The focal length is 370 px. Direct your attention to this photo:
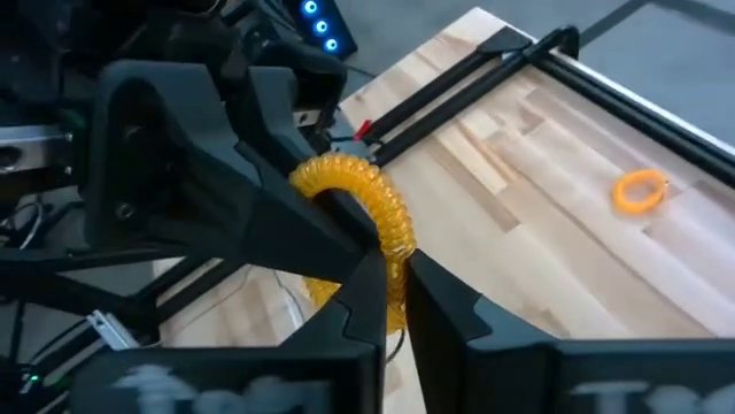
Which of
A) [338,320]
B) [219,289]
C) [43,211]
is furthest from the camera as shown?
[43,211]

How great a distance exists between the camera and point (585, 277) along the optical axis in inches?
15.60

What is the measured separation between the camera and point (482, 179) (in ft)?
1.640

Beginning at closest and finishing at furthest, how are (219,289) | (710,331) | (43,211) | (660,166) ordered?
(710,331), (660,166), (219,289), (43,211)

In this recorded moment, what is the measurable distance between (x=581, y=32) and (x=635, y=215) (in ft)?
5.067

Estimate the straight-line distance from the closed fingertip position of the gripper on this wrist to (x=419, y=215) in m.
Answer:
0.408

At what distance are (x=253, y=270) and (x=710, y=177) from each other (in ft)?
1.913

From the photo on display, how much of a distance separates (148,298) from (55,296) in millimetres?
136

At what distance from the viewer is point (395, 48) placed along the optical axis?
2.011 metres

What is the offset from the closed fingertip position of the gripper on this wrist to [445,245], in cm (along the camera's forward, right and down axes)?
(36.7, 9.1, 3.3)

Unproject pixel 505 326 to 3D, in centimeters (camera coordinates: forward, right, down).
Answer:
(6.2, 2.4, 2.0)

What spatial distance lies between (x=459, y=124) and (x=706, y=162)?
0.940ft

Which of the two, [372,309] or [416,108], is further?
[416,108]

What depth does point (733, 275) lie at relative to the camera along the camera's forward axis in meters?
0.349

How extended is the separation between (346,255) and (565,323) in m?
0.360

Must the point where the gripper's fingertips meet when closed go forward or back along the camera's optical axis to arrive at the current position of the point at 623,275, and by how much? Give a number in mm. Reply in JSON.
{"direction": "forward", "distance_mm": 274}

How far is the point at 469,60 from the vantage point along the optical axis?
593mm

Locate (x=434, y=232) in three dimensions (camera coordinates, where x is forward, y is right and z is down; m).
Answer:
(0.490, 0.091, 0.036)

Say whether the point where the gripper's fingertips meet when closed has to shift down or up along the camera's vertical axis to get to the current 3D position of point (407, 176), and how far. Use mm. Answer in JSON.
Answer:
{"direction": "up", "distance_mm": 60}

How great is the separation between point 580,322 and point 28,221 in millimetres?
2981

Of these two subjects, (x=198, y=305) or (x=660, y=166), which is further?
(x=198, y=305)

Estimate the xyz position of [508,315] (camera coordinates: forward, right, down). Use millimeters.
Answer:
(66, 26, 20)

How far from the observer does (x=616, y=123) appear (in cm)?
46.5

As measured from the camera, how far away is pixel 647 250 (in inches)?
15.19

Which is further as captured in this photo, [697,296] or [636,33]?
[636,33]

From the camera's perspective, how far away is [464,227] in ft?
1.568

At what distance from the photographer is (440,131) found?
1.858 feet
